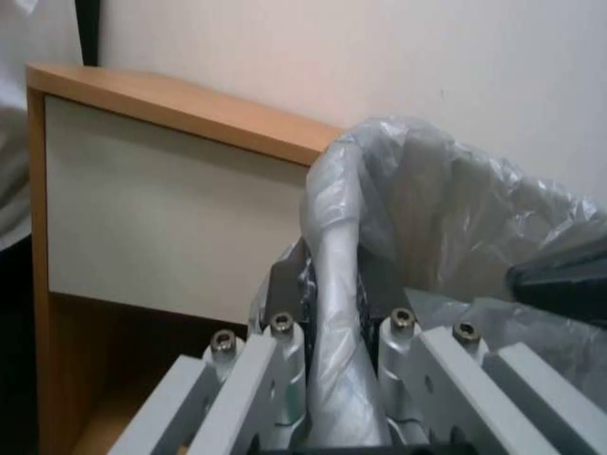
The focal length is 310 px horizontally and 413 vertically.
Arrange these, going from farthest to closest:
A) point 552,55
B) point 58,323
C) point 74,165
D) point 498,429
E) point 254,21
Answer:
point 552,55, point 254,21, point 58,323, point 74,165, point 498,429

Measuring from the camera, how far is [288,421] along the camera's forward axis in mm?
100

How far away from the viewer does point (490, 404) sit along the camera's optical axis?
0.216 ft

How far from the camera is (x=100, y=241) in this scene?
30.2 cm

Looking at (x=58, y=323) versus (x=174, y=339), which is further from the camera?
(x=174, y=339)

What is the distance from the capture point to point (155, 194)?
0.296 m

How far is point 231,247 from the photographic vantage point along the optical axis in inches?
12.64

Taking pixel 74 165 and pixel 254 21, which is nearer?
pixel 74 165

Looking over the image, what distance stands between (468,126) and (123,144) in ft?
2.190

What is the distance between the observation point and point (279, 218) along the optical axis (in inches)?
12.58

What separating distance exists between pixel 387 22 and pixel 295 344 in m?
0.615

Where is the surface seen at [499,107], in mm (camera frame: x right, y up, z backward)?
(431, 210, -672)

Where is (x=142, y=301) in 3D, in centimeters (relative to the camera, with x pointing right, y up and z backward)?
(-17.2, -5.4, -32.4)

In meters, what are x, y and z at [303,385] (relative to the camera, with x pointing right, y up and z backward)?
(0.000, -0.038, -0.101)

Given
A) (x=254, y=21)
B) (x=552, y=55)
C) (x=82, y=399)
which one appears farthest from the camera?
(x=552, y=55)

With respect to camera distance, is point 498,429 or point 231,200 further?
point 231,200

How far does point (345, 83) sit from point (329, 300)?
0.555m

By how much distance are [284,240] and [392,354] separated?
23.7 cm

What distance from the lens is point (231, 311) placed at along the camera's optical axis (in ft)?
1.119

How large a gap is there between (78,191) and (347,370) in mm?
301

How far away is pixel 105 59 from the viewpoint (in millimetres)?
540

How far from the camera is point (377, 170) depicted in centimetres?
15.1

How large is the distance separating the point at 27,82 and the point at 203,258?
183 millimetres
